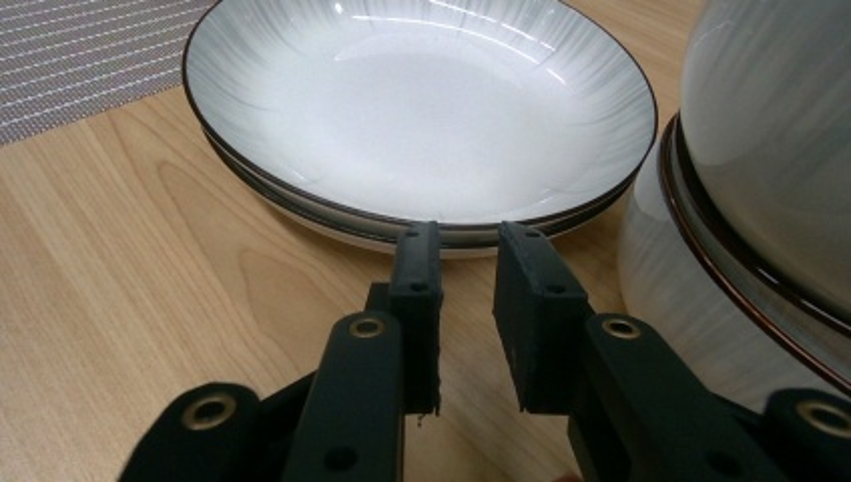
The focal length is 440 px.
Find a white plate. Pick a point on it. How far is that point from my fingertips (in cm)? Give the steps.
Where the fingertips would meet: pixel (459, 266), depth ≈ 11.2 cm
White plate: pixel (450, 113), depth ≈ 19.5 cm
Forward = object depth − fingertip depth = 19.5 − 11.2 = 8.3 cm
Right of the fingertips ≈ 0.3 cm
Down from the fingertips ≈ -6.3 cm
Total distance = √(forward² + right² + down²) = √(8.3² + 0.3² + (-6.3)²) = 10.4 cm
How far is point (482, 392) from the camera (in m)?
0.130
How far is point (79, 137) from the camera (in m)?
0.178
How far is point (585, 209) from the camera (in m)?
0.130
